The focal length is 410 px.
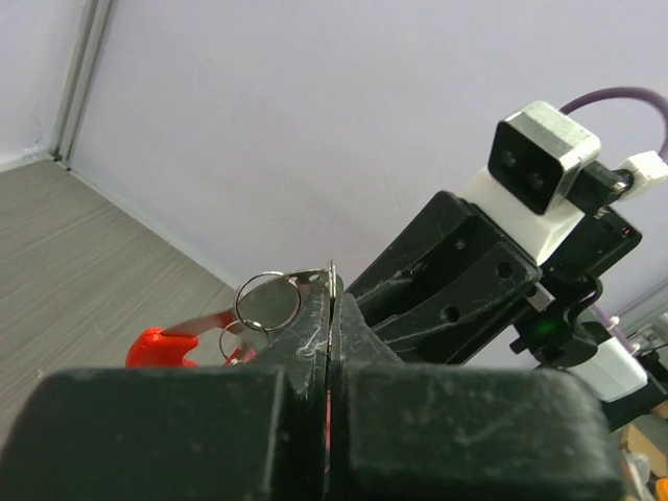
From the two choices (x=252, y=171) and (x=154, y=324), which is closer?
(x=154, y=324)

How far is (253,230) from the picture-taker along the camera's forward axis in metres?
0.795

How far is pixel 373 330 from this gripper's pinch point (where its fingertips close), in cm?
5.5

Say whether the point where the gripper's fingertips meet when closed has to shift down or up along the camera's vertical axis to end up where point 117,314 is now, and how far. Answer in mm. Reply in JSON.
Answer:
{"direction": "down", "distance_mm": 77}

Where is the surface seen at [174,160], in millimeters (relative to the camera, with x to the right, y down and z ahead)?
(-300, -173, 766)

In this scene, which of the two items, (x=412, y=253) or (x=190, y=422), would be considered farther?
(x=412, y=253)

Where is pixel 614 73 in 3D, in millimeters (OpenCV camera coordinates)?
(383, -245, 553)

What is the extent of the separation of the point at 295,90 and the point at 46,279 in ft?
1.552

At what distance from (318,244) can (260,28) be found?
374 millimetres

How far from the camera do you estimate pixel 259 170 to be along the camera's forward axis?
737 millimetres

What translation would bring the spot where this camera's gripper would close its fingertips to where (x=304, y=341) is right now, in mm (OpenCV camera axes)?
(-5, 4, -55)

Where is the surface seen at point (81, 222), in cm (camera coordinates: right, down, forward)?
(-43.4, -5.1, 69.6)

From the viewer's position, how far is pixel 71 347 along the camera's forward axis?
0.542 metres

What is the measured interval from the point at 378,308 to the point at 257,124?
0.570 meters

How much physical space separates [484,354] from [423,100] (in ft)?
1.599

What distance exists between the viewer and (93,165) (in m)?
0.812

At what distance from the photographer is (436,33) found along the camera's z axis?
580 mm

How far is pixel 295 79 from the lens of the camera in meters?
0.653

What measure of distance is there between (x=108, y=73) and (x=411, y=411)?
86.5 cm

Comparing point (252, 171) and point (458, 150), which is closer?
point (458, 150)

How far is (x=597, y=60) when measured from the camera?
55.0 centimetres

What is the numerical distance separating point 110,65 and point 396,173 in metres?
0.537

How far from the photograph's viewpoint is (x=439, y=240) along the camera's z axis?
0.686 feet

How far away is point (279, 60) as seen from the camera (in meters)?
0.644

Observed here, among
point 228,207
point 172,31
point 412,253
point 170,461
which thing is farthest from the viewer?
point 228,207

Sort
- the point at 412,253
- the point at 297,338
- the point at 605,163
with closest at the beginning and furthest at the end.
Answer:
the point at 297,338 < the point at 412,253 < the point at 605,163

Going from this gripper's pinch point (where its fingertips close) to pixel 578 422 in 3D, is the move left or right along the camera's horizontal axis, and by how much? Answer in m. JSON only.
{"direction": "right", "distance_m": 0.022}
